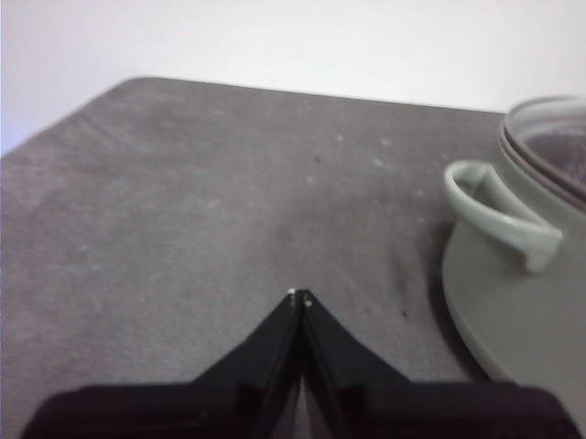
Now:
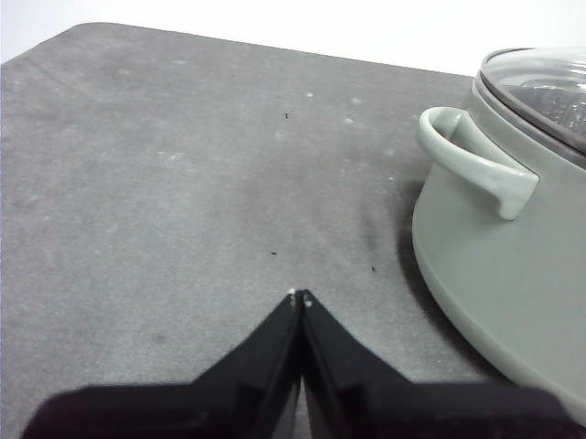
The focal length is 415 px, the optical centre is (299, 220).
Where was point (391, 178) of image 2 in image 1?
[421, 220]
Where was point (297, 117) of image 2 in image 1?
[327, 161]
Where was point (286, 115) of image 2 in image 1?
[317, 159]
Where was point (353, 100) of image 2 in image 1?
[383, 141]
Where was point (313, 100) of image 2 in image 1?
[343, 143]
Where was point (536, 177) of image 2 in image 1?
[559, 233]
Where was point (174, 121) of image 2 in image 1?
[212, 169]
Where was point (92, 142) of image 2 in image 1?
[137, 192]
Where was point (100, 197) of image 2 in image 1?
[144, 245]
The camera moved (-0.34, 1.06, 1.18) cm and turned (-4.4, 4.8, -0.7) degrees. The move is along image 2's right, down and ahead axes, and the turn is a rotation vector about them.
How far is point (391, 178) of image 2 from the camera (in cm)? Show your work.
Same point in image 1: (421, 220)
Lens distortion: small
Corrected for the turn = (421, 220) rotated by (4.4, -4.8, 0.7) degrees = (385, 190)
Disparity in y = 190 - 178 = 12 px
Pixels from centre = 190 - 220 = -30 px
Depth = (focal length * move down - pixels from centre * move ahead) / disparity = (415 * 1.06 - (-30) * 1.18) / 12 = (439.9 - (-35.4)) / 12 = 475.3 / 12 = 39.6 cm
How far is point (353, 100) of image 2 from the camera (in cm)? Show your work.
Same point in image 1: (383, 141)
Lens distortion: small
Corrected for the turn = (383, 141) rotated by (4.4, -4.8, 0.7) degrees = (350, 110)
Disparity in y = 110 - 100 = 10 px
Pixels from centre = 110 - 220 = -110 px
Depth = (focal length * move down - pixels from centre * move ahead) / disparity = (415 * 1.06 - (-110) * 1.18) / 10 = (439.9 - (-129.8)) / 10 = 569.7 / 10 = 57.0 cm
